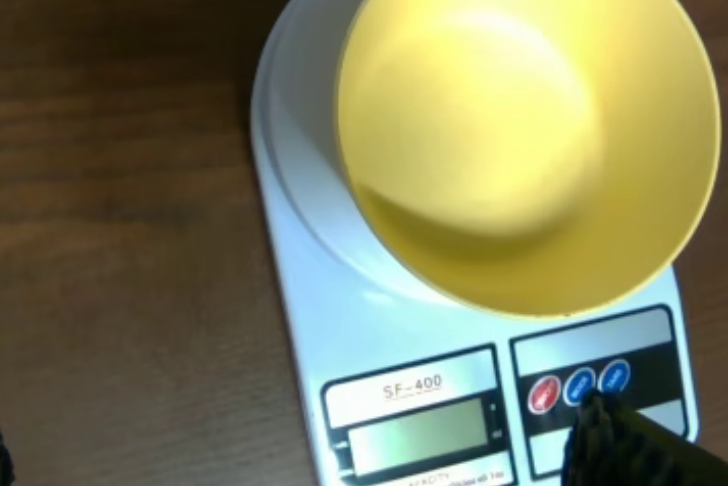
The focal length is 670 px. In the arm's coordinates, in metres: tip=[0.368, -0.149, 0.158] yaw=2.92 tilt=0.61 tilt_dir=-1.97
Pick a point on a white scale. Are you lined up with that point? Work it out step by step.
White scale: pixel (447, 384)
Going straight down, the gripper lands at: (230, 354)
Error right in the picture: about 0.079 m
Error up in the picture: about -0.009 m
Picture right, in the arm's axes = (cos(yaw), sin(yaw)) = (cos(2.92), sin(2.92)) = (-0.976, 0.220)
Picture up, in the arm's axes = (-sin(yaw), cos(yaw)) = (-0.220, -0.976)
Move = error right * picture right + error up * picture up = 0.079 * (-0.976, 0.220) + (-0.009) * (-0.220, -0.976) = (-0.075, 0.026) m
New position = tip + move = (0.368, -0.149) + (-0.075, 0.026) = (0.293, -0.123) m
Distance to move = sqrt((-0.075)^2 + 0.026^2) = 0.079 m
Lined up (within 0.02 m)? 0.079 >= 0.02, so no
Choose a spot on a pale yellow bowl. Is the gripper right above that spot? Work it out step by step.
Pale yellow bowl: pixel (529, 115)
Going straight down, the gripper lands at: (230, 354)
Error right in the picture: about 0.105 m
Error up in the picture: about 0.089 m
Picture right, in the arm's axes = (cos(yaw), sin(yaw)) = (cos(2.92), sin(2.92)) = (-0.976, 0.220)
Picture up, in the arm's axes = (-sin(yaw), cos(yaw)) = (-0.220, -0.976)
Move = error right * picture right + error up * picture up = 0.105 * (-0.976, 0.220) + 0.089 * (-0.220, -0.976) = (-0.122, -0.064) m
New position = tip + move = (0.368, -0.149) + (-0.122, -0.064) = (0.246, -0.213) m
Distance to move = sqrt((-0.122)^2 + (-0.064)^2) = 0.138 m
Lined up (within 0.02 m)? 0.138 >= 0.02, so no
